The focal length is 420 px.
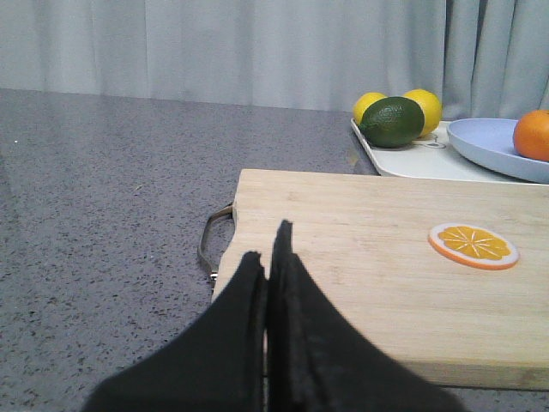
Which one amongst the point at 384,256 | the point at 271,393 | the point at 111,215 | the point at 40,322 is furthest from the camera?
the point at 111,215

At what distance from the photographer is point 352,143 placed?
22.59 inches

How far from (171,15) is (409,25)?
0.40 metres

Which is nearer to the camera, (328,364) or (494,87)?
(328,364)

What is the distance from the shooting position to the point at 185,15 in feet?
2.29

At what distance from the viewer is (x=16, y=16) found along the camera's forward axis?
693mm

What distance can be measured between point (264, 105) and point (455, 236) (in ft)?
1.70

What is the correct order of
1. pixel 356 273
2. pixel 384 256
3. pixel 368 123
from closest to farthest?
pixel 356 273 < pixel 384 256 < pixel 368 123

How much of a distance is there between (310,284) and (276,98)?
683 mm

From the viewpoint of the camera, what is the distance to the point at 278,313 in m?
0.10

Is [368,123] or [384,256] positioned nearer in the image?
[384,256]

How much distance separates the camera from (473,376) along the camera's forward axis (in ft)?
0.65

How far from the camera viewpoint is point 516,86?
2.459ft

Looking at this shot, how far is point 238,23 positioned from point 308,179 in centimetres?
42.0

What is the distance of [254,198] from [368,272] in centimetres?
12.4

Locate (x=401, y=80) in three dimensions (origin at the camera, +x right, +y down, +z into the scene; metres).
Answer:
(0.223, -0.188, 0.745)

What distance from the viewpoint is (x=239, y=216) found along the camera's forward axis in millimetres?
316

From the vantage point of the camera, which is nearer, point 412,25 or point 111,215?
point 111,215

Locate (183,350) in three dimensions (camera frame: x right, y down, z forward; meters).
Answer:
(-0.015, 0.027, 0.069)

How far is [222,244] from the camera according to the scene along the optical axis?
308 mm

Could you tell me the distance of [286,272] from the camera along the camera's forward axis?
10.4 cm

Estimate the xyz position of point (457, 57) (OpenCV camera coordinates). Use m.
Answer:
(0.311, -0.221, 0.722)

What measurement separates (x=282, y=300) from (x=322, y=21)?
0.68 metres
